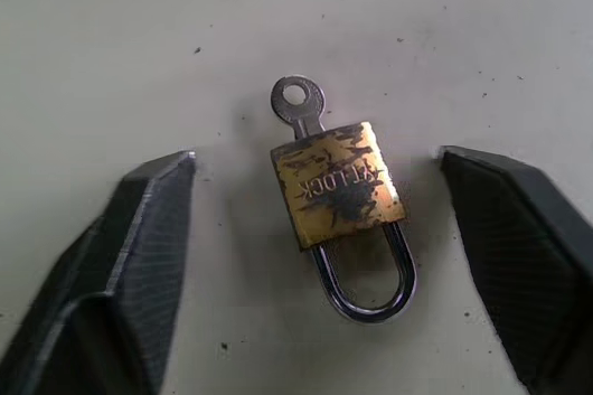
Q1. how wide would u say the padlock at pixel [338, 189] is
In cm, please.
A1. The span of the padlock at pixel [338, 189] from edge to edge is 2.2 centimetres.

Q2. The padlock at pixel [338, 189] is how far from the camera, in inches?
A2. The range from the camera to the padlock at pixel [338, 189] is 3.5 inches.

